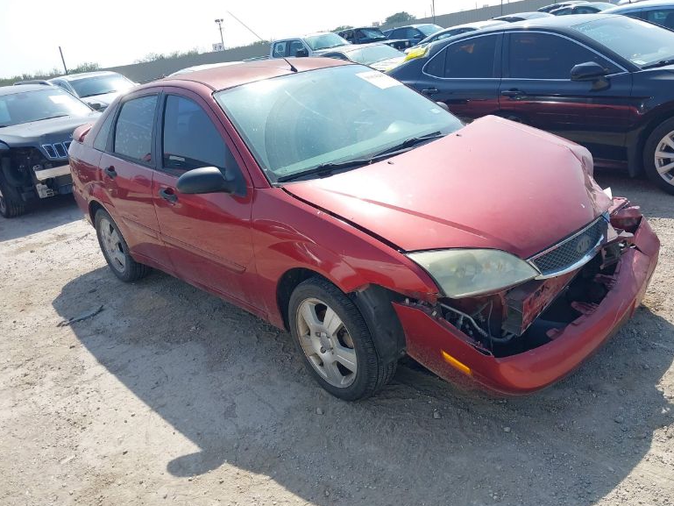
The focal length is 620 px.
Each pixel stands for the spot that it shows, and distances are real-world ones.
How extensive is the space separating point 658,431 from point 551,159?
157cm

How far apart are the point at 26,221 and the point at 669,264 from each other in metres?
7.81

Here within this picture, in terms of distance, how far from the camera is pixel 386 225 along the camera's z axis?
9.64ft

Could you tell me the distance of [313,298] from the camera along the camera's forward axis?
3269mm

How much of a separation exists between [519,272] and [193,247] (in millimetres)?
2288

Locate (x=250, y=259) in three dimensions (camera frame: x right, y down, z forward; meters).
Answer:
(-0.51, 0.04, 3.65)

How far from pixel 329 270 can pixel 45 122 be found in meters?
7.59

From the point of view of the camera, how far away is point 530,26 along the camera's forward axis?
6498 mm

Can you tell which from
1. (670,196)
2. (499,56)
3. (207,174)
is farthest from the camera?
(499,56)

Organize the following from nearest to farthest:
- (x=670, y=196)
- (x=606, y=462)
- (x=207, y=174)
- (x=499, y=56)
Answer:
(x=606, y=462) → (x=207, y=174) → (x=670, y=196) → (x=499, y=56)

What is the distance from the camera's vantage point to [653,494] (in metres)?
2.51

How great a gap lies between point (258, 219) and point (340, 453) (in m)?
1.34

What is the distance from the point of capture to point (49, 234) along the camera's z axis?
25.3ft

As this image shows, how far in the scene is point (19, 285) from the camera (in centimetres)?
613

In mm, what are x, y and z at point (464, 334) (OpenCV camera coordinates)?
(575, 369, 2779)

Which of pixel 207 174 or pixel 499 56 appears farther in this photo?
pixel 499 56

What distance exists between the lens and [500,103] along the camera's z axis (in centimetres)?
658

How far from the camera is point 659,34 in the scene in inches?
251

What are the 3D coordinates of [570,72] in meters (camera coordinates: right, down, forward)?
(2.26, -1.75, 5.99)

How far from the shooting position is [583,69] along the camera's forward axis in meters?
5.75

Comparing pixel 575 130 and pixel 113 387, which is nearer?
pixel 113 387

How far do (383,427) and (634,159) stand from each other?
4.08 m

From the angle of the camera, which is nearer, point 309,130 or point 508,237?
point 508,237
